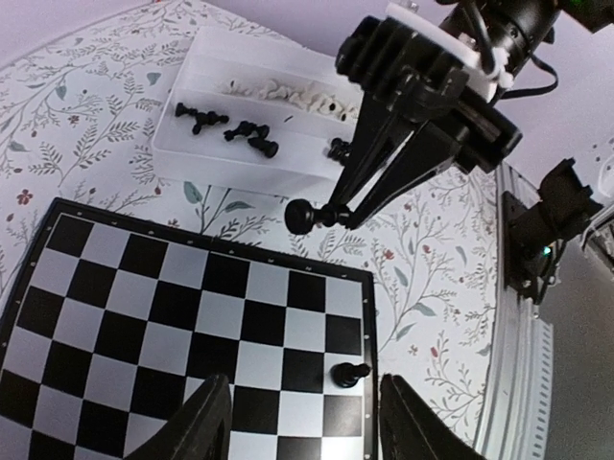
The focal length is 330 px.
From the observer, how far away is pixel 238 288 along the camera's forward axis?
233 millimetres

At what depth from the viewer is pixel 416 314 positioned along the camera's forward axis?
0.29 metres

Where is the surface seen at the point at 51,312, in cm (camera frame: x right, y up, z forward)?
(-17.1, -5.9, 17.1)

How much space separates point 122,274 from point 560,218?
0.47 meters

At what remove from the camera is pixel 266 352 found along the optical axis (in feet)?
0.70

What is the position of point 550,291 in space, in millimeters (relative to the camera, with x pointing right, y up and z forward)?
(377, -102, 397)

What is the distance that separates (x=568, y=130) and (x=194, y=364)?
69.7 centimetres

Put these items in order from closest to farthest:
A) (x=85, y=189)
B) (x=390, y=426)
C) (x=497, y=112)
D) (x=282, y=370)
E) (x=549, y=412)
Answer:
(x=390, y=426)
(x=497, y=112)
(x=282, y=370)
(x=85, y=189)
(x=549, y=412)

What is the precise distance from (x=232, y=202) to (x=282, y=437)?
0.656 feet

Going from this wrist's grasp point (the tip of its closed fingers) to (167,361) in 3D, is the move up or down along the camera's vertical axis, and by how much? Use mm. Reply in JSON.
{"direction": "down", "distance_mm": 36}

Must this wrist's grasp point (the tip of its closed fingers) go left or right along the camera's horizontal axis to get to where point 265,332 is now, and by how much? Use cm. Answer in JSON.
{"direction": "left", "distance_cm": 2.8}

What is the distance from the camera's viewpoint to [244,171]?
281mm

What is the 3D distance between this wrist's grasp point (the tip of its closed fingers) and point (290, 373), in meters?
0.13

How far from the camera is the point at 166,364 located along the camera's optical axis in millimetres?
185

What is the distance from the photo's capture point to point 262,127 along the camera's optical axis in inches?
13.44

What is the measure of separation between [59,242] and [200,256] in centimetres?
11.2

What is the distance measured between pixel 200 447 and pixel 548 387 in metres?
0.43

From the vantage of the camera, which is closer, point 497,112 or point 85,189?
point 497,112

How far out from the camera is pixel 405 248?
0.34 m

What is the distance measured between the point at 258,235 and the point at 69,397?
199 mm

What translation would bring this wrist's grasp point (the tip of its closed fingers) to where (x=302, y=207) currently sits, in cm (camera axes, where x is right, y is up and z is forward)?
(-0.1, 6.1, 7.2)

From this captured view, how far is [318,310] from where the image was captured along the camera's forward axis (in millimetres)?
245

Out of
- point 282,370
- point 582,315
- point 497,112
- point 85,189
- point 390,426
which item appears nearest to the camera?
point 390,426

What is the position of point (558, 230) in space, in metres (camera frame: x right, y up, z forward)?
(0.333, -0.007, 0.339)

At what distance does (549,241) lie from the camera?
1.205ft

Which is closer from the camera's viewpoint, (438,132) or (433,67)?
(433,67)
